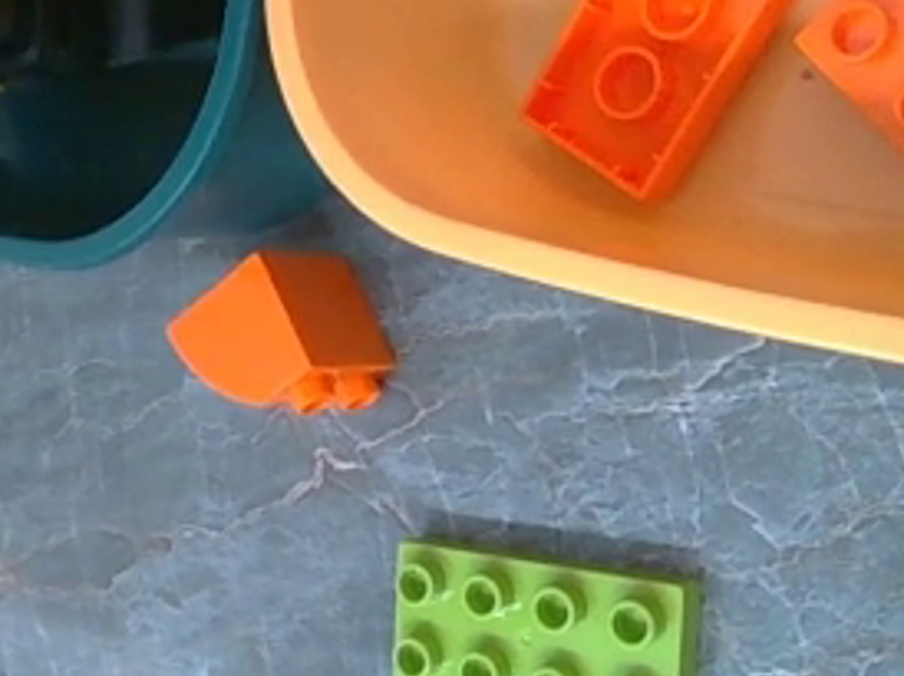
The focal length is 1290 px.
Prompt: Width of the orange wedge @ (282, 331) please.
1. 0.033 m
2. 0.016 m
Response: 1

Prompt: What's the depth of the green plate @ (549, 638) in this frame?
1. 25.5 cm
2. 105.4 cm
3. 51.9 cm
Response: 1

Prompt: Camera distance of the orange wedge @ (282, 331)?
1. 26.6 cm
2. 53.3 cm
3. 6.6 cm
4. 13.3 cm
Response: 1

